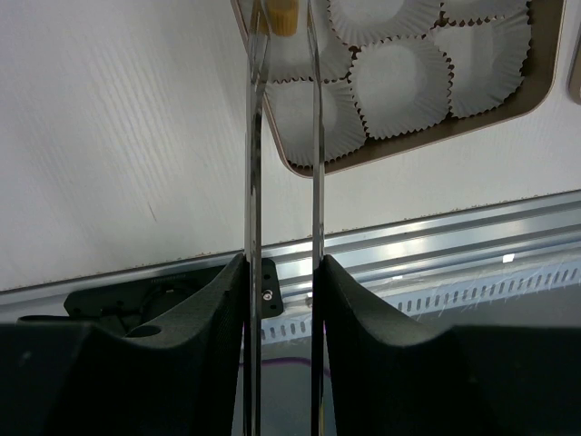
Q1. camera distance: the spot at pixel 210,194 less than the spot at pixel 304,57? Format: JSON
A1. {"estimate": false}

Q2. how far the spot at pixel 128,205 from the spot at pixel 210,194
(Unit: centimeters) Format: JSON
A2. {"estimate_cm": 6.8}

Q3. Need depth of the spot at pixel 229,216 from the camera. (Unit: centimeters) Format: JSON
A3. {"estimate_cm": 31.2}

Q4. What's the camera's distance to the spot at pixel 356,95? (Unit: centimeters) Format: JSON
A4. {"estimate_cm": 24.4}

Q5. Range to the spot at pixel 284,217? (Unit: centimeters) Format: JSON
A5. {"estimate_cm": 32.0}

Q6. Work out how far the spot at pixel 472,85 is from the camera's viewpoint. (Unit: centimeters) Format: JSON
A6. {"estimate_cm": 25.8}

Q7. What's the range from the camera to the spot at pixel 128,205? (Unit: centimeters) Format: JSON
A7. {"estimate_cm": 29.5}

